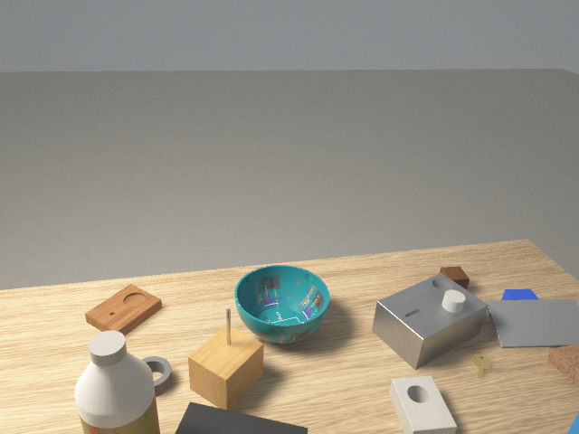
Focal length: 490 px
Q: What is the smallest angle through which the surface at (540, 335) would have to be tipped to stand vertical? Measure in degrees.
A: Approx. 69°.
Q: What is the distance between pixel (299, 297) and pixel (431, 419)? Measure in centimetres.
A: Approx. 25.1 cm.
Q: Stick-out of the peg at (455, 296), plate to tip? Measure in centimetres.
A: Approx. 1.8 cm.
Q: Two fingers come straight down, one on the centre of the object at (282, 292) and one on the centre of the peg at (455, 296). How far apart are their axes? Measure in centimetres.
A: Approx. 23.1 cm.
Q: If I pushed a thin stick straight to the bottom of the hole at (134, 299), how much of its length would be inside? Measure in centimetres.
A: Approx. 0.5 cm.
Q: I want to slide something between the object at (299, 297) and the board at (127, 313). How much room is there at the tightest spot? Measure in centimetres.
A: Approx. 11.5 cm.
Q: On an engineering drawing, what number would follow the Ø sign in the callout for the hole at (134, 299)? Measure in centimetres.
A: Approx. 3.1 cm.
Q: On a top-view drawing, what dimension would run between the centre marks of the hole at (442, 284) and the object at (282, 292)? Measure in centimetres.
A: Approx. 23.4 cm.
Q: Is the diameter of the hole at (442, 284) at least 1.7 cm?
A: Yes.
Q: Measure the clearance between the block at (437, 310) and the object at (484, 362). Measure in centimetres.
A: Approx. 2.3 cm.
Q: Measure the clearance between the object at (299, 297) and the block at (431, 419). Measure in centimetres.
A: Approx. 11.4 cm.
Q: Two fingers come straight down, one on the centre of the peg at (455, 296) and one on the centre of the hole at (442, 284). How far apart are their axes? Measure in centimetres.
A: Approx. 4.8 cm.
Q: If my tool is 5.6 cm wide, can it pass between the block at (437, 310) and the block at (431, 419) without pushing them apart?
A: No.
